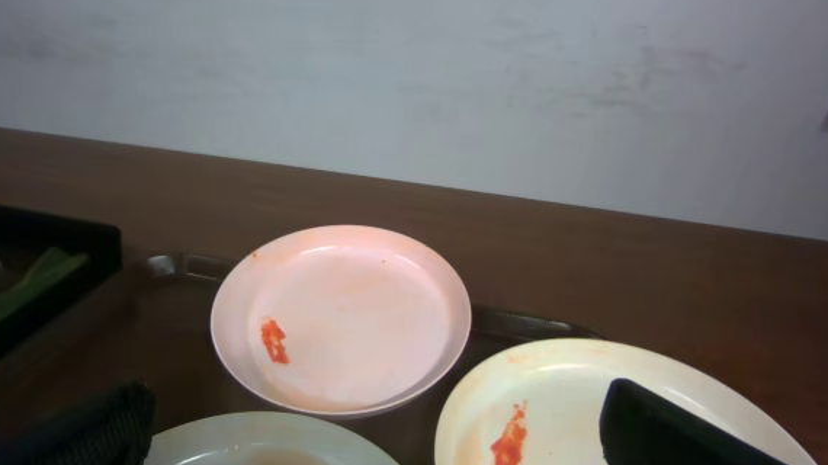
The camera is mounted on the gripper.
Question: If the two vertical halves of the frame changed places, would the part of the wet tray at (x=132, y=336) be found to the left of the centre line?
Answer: no

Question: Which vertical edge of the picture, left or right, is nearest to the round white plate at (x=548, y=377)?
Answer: right

